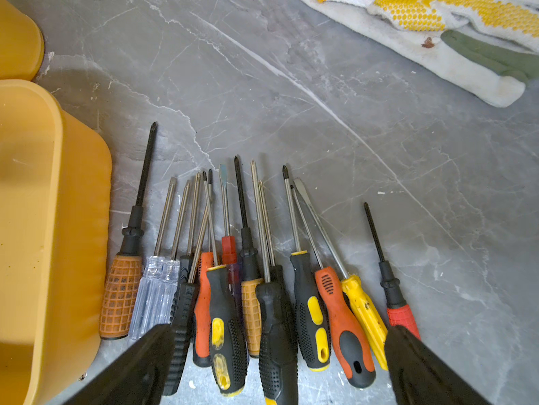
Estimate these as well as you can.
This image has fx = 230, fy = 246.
Operator: Tell me whether the orange-and-black handle at (352,350) or the screwdriver at (400,315) is closer to the end effector's fingertips.
Robot: The orange-and-black handle
